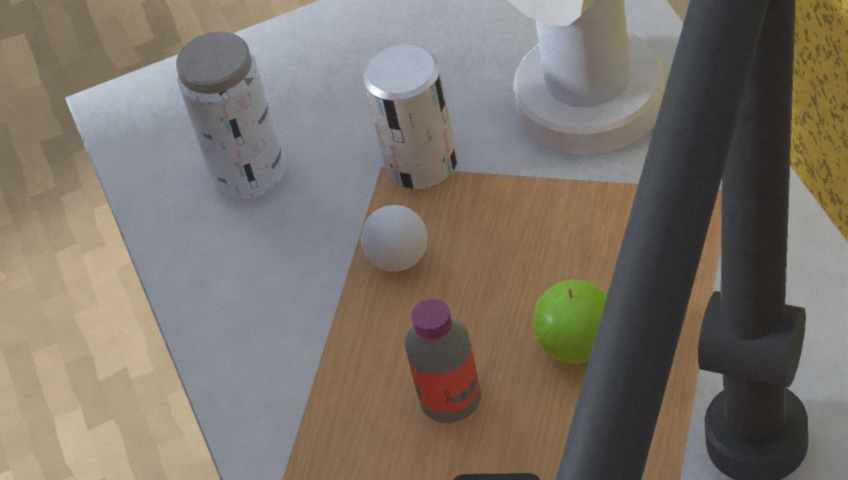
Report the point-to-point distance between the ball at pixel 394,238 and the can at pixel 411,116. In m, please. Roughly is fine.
0.1 m
